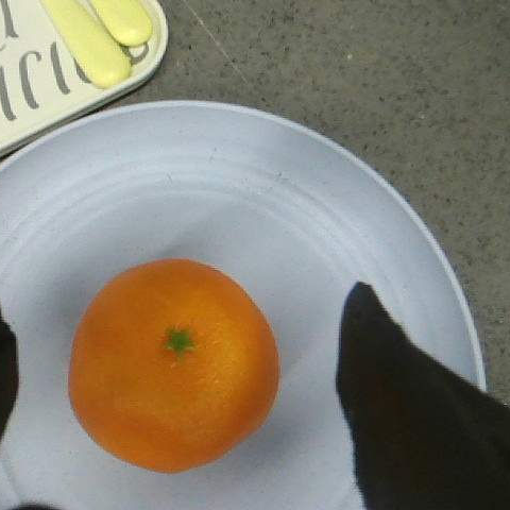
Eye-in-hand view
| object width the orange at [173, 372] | 0.07 m. |
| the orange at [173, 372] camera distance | 0.16 m. |
